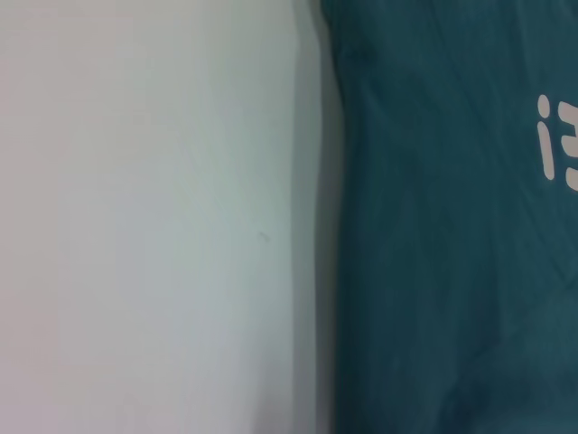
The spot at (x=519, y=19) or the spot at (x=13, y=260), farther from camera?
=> The spot at (x=519, y=19), it's more distant.
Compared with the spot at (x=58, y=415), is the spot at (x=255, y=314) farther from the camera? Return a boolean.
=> True
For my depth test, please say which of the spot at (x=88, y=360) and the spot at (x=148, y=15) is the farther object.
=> I'd go with the spot at (x=148, y=15).
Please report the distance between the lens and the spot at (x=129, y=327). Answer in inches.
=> Roughly 6.8 inches.
